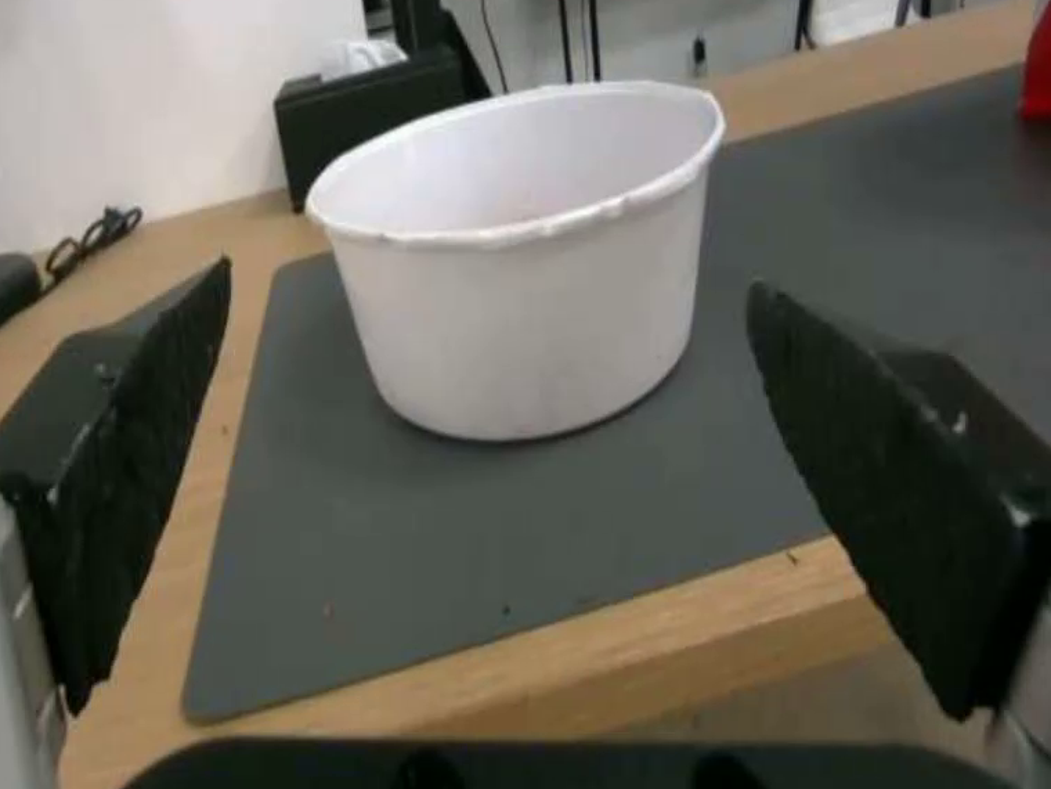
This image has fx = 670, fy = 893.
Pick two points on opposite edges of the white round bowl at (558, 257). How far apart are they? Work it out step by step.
True size ≈ 17.1 cm
Edge pixels: (353, 311), (701, 220)
Apparent size = sqrt((701 - 353)^2 + (311 - 220)^2) = 360 px
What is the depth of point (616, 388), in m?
0.318
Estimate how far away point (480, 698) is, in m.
0.230
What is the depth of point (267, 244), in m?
0.672
